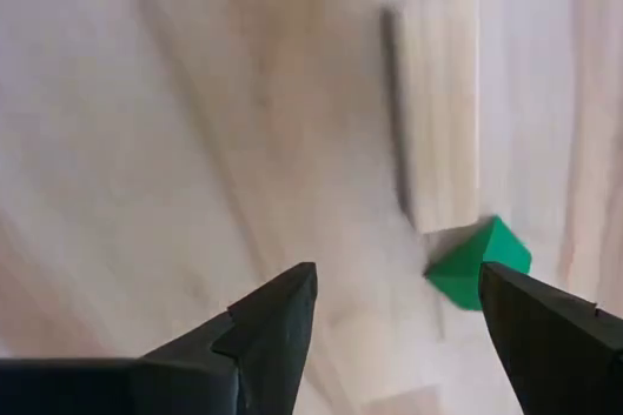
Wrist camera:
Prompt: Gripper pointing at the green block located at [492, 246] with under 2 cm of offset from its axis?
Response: No

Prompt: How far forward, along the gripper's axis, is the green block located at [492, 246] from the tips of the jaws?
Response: 4.4 cm

